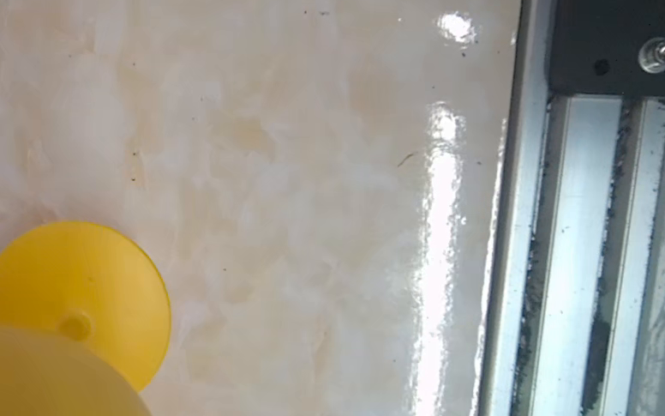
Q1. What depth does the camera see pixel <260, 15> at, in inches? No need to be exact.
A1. 10 in.

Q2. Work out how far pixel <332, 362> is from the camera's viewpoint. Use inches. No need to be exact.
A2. 11 in.

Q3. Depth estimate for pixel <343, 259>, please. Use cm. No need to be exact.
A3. 27 cm.

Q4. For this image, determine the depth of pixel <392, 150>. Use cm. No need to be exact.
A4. 27 cm.

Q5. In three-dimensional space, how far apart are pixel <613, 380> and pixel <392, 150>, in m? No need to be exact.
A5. 0.14 m.

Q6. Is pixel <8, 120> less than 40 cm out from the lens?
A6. Yes.

